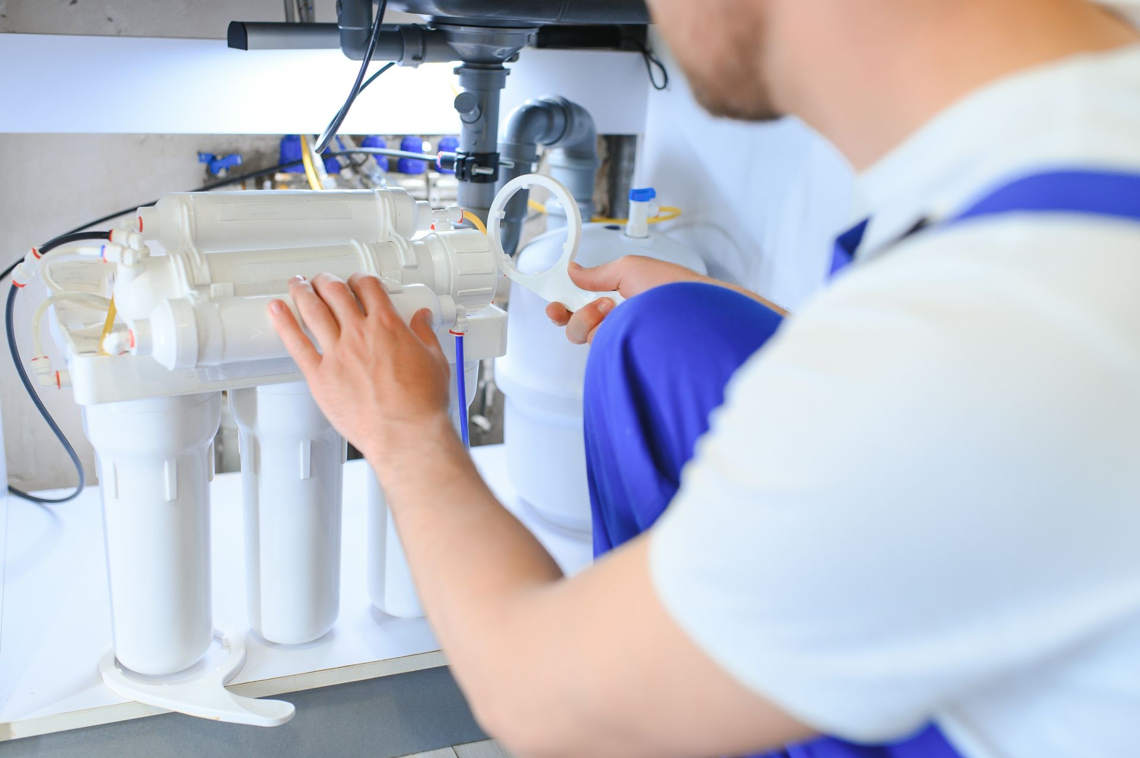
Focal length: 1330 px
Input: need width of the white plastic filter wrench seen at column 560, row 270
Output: ~7.3 centimetres
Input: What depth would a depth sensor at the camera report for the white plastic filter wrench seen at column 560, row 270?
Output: ~110.3 centimetres
